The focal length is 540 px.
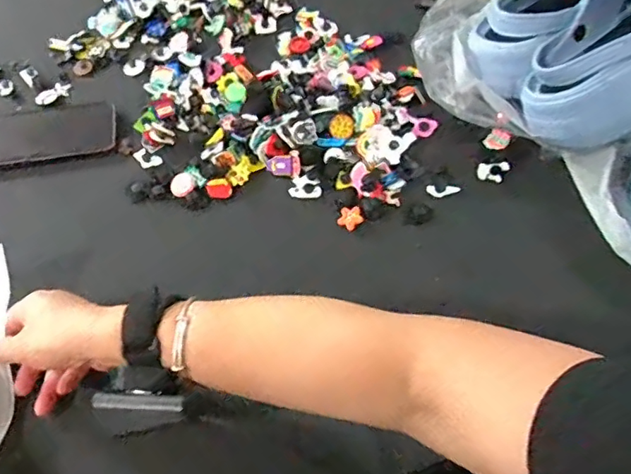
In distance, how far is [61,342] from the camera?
37.1 centimetres

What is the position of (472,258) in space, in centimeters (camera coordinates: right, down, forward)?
(15.2, 2.2, 55.4)

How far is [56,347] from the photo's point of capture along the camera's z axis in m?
0.373

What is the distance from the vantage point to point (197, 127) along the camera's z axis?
0.606 m

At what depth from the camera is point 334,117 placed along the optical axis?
60.0 centimetres

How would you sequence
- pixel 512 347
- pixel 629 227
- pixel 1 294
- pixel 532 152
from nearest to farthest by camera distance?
1. pixel 512 347
2. pixel 1 294
3. pixel 629 227
4. pixel 532 152

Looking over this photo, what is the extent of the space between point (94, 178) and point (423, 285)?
14.21 inches

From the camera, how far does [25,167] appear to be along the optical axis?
569 millimetres

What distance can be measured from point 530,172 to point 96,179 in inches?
17.90

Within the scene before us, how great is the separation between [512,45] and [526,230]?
19.9 cm

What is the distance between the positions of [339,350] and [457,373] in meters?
0.067

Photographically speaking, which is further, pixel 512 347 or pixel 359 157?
pixel 359 157

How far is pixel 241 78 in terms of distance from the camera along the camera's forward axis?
25.53 inches

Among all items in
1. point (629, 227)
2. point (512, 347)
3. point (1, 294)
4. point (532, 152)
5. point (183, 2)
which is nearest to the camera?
point (512, 347)

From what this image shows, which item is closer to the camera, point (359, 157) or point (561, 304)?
point (561, 304)

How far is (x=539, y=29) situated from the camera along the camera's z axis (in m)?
0.580

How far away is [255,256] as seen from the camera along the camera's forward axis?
1.675 ft

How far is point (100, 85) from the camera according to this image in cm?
64.8

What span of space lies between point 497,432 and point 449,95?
0.422 m

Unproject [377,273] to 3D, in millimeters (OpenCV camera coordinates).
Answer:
(58, 36, 535)

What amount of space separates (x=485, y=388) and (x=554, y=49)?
0.406 metres

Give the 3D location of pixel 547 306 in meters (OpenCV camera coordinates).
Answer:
(0.211, 0.065, 0.526)

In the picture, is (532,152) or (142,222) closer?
(142,222)
